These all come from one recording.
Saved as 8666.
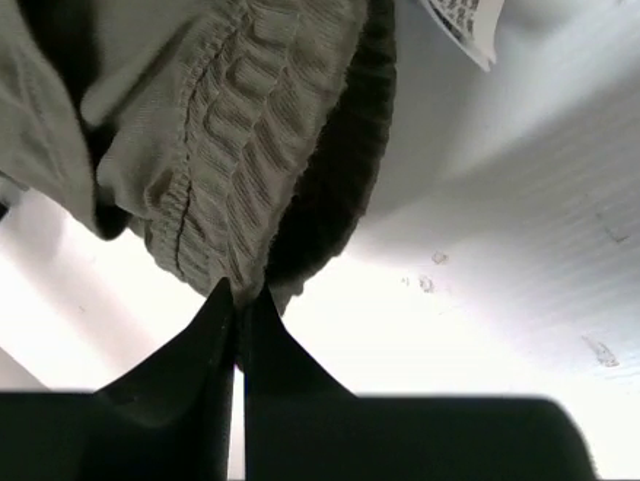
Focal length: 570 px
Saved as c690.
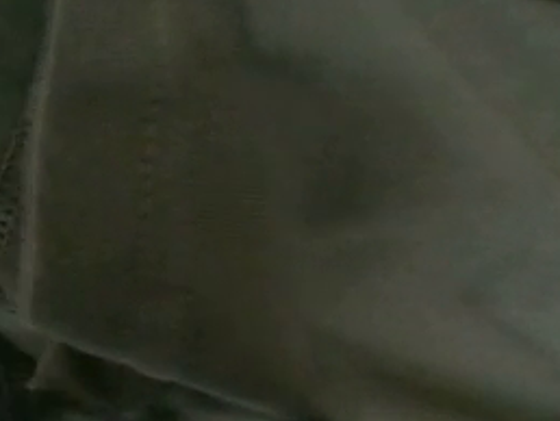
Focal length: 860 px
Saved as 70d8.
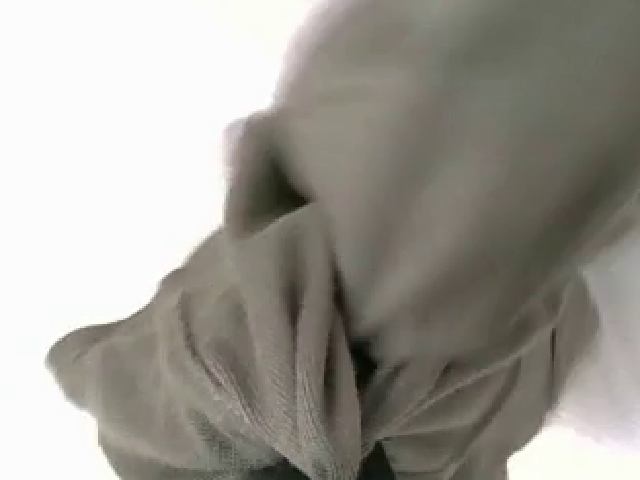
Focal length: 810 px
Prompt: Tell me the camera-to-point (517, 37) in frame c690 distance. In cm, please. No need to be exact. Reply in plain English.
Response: The depth of point (517, 37) in frame c690 is 13 centimetres.

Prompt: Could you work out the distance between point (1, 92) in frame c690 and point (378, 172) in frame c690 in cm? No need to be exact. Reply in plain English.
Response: The distance from point (1, 92) in frame c690 to point (378, 172) in frame c690 is 6 centimetres.

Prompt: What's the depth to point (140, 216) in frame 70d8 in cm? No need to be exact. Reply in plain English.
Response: Point (140, 216) in frame 70d8 appears at a camera distance of 42 centimetres.

